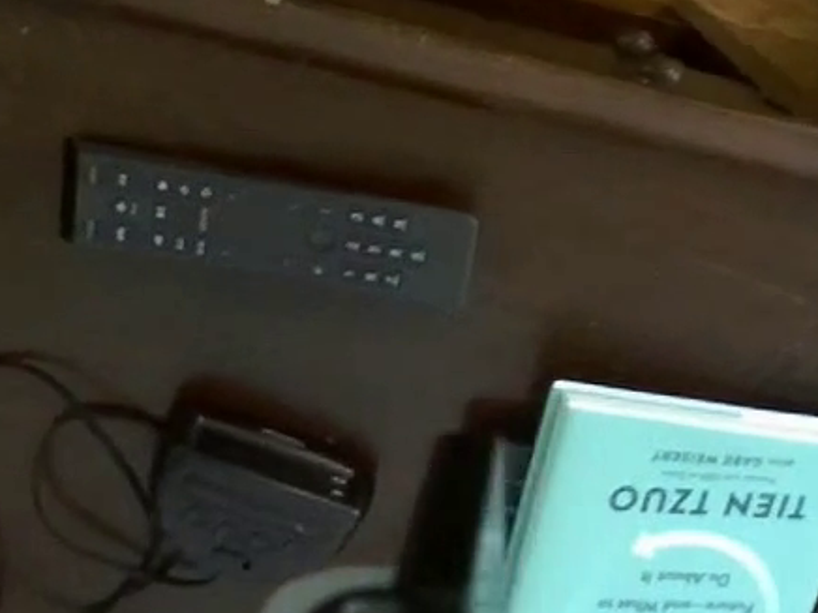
**The narrow black remote at 173,210 — real length in mm? Roughly is fine.**
roughly 174 millimetres

**Width of the narrow black remote at 173,210 please. Answer in mm. Roughly is fine.**
roughly 42 millimetres

**Distance between the narrow black remote at 173,210 and the teal book at 681,492 please
Answer in mm. Roughly is fine.**
roughly 263 millimetres

